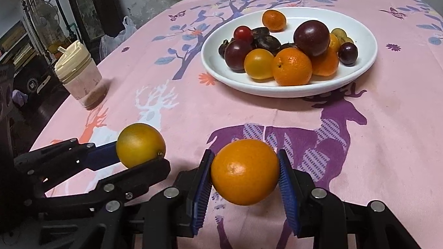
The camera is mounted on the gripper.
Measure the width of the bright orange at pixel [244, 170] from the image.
3.6 cm

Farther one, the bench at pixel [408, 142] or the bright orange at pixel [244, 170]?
the bench

